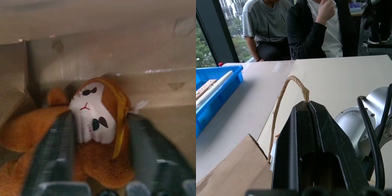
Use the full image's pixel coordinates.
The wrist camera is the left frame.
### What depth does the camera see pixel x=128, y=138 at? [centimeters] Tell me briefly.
The distance between the lens and pixel x=128, y=138 is 9.7 centimetres.

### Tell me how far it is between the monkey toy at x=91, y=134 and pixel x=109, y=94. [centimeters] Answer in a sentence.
A string stretched from the monkey toy at x=91, y=134 to pixel x=109, y=94 would measure 2.7 centimetres.

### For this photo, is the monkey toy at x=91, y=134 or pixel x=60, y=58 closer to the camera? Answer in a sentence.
Of the monkey toy at x=91, y=134 and pixel x=60, y=58, the one in front from the camera's view is the monkey toy at x=91, y=134.

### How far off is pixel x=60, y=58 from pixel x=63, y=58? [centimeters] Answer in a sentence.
The real-world distance between pixel x=63, y=58 and pixel x=60, y=58 is approximately 0.3 centimetres.

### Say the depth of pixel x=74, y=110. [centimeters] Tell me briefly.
The camera is separated from pixel x=74, y=110 by 10.3 centimetres.

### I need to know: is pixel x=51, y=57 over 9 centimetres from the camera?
yes

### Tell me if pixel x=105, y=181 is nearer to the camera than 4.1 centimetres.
no

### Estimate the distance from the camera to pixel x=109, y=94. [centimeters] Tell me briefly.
Pixel x=109, y=94 sits 10.3 centimetres from the camera.

